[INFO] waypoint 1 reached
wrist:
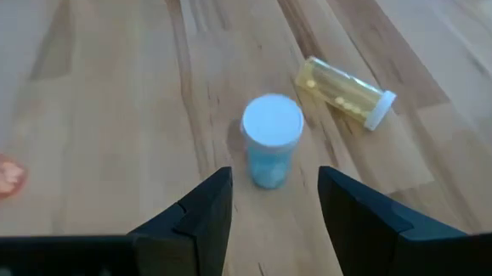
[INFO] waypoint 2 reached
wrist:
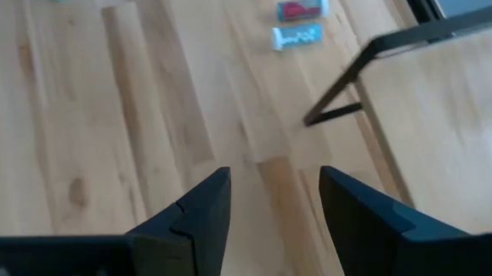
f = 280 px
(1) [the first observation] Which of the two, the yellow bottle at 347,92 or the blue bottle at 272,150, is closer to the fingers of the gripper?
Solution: blue bottle
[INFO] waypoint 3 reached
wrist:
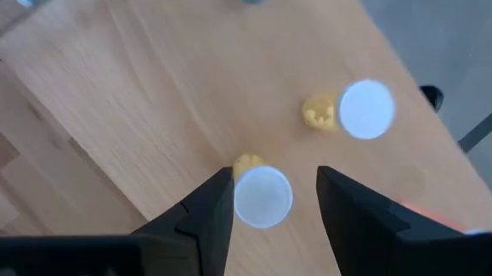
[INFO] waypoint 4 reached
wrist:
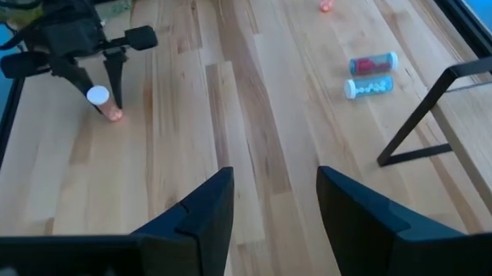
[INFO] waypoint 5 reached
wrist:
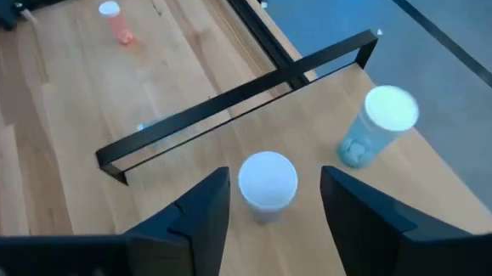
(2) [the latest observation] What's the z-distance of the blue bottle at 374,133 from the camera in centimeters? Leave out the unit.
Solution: 14.0
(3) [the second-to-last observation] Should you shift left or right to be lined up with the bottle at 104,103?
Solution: left
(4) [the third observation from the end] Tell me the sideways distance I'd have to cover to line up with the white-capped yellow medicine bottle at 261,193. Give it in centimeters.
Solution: 0.8 left
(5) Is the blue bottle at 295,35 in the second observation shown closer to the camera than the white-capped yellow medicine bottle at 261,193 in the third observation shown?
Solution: no
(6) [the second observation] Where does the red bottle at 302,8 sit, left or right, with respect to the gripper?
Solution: right
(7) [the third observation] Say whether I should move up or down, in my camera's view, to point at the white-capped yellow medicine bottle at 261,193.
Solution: down
